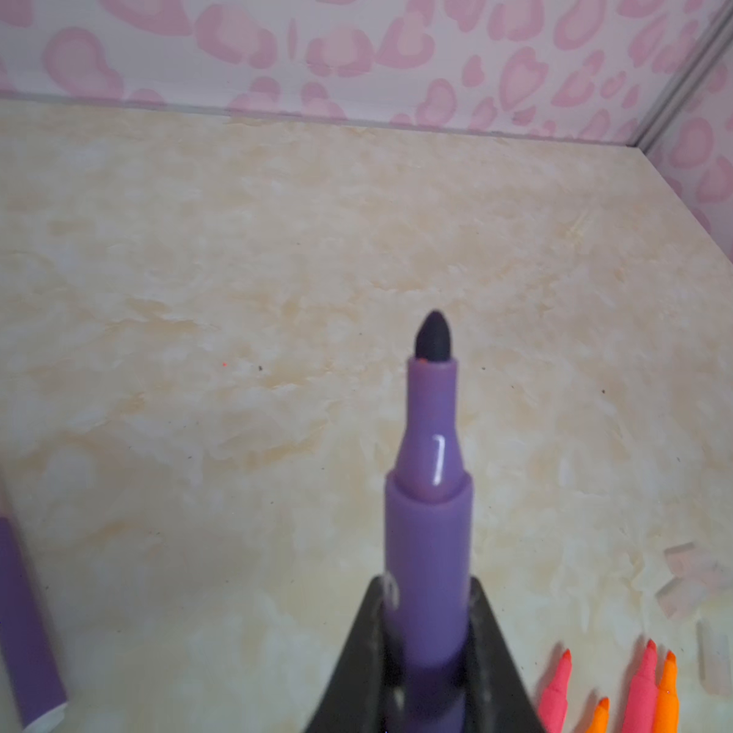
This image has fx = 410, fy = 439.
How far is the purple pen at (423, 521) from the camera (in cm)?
6.7
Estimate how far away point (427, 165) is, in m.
0.490
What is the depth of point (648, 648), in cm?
28.0
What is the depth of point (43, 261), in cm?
29.4
